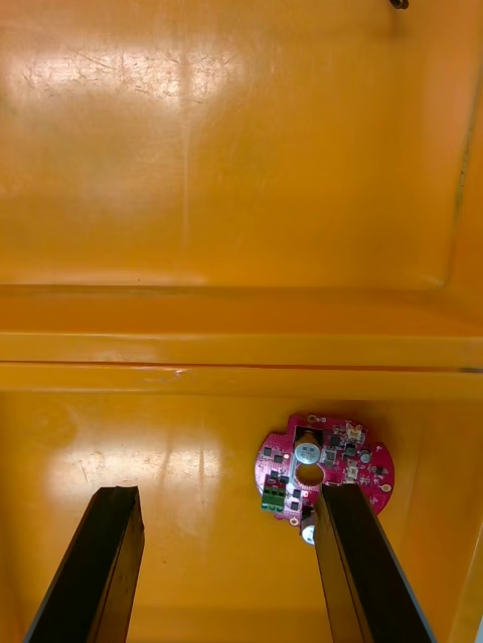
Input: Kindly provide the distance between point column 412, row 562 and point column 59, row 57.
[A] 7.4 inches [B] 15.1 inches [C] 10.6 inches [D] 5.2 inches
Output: B
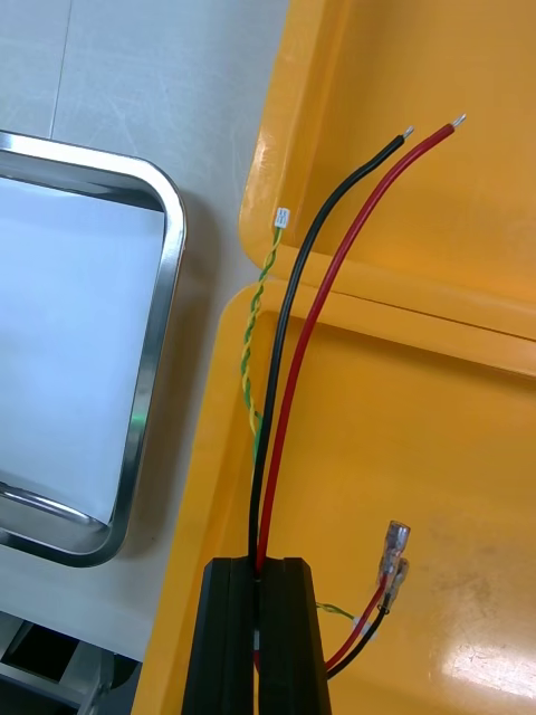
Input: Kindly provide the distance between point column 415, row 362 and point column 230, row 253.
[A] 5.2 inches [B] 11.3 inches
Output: A
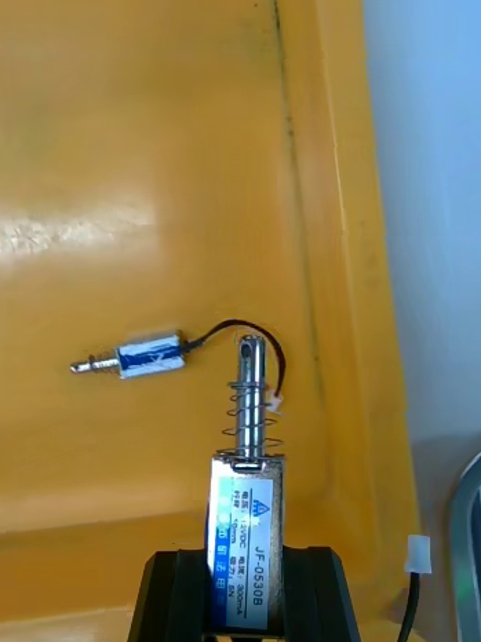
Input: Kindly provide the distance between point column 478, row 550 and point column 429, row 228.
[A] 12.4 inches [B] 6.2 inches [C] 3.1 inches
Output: B
